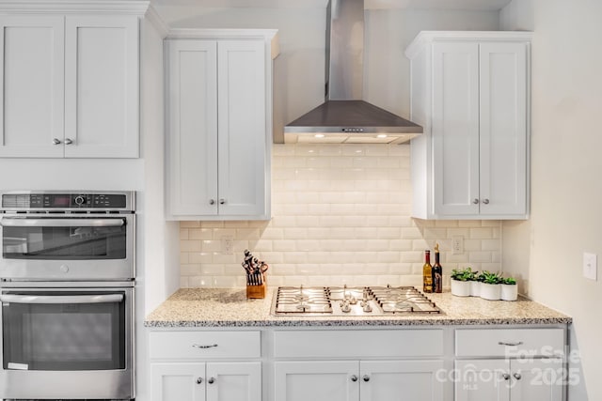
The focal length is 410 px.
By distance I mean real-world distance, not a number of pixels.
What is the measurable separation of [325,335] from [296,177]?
3.55 ft

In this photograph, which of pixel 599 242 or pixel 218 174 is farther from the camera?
pixel 218 174

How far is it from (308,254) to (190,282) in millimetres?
811

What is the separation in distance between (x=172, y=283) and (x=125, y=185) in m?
0.77

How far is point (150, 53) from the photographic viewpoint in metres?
2.21

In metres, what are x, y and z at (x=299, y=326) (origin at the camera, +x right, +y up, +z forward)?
(-0.01, -0.64, 2.09)

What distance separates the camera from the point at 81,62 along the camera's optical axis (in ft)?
6.90

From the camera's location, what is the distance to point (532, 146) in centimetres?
243

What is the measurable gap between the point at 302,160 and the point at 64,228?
56.6 inches

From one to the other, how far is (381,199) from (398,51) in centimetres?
101

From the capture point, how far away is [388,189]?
2.78 m

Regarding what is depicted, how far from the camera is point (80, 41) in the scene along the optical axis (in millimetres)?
2104

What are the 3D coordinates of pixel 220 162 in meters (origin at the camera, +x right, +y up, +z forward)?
(-0.47, 0.22, 2.42)

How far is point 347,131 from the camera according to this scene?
2.23 metres

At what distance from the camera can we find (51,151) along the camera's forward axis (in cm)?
210

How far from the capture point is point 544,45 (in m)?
2.33

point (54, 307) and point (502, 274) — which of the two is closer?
point (54, 307)

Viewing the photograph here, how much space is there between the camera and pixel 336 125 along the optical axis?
7.34 ft

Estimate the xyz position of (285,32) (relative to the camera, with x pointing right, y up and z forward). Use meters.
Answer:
(-0.10, 1.12, 2.75)

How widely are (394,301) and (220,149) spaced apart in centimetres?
134
